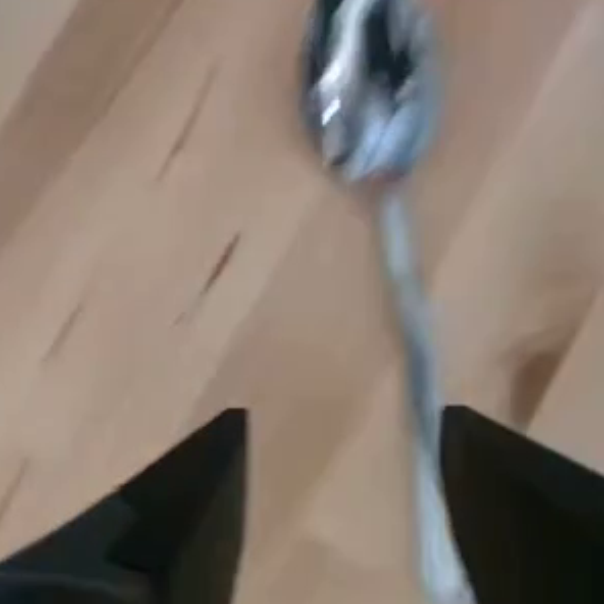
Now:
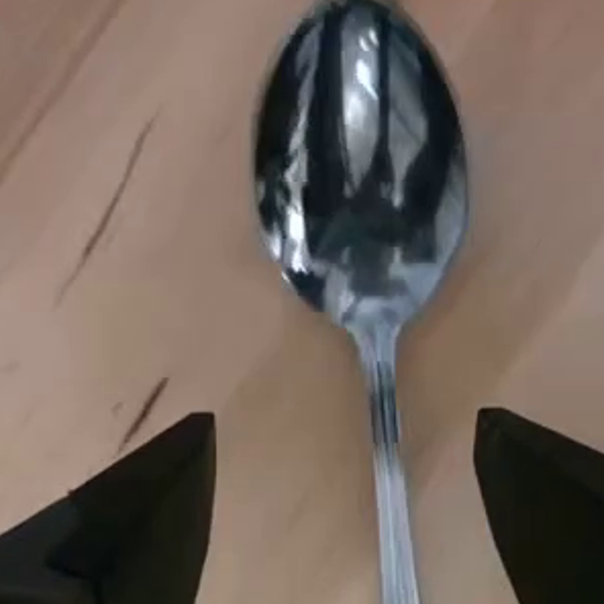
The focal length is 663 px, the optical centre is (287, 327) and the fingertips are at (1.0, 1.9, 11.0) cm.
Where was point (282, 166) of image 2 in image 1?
[321, 78]
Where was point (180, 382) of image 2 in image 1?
[249, 235]
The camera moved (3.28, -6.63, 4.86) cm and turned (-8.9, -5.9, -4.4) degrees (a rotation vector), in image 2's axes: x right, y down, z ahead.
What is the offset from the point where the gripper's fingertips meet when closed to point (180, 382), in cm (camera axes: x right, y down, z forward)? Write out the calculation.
Match in image 1: (249, 235)
Lens distortion: small
Corrected for the turn = (249, 235) rotated by (8.9, 5.9, 4.4) degrees = (329, 127)
Parallax in y = 127 − 382 = -255 px
Pixels from centre = 127 − 327 = -200 px
Depth = (focal length × move down − pixels from centre × move ahead) ÷ parallax = (663 × (-6.63) − (-200) × 4.86) ÷ (-255) = (-4395.69 − (-972)) ÷ (-255) = -3423.69 ÷ (-255) = 13.4 cm
Right of the camera = (x − centre x) × depth ÷ focal length = (180 − 287) × 13.4 ÷ 663 = -2.2 cm
Down from the camera = (y − centre y) × depth ÷ focal length = (382 − 327) × 13.4 ÷ 663 = 1.1 cm
Offset = (right, down, depth) − fingertips = (-2.2, 1.1, 13.4) − (1.0, 1.9, 11.0) = (-3.2, -0.8, 2.4) cm
Between the fingers? no
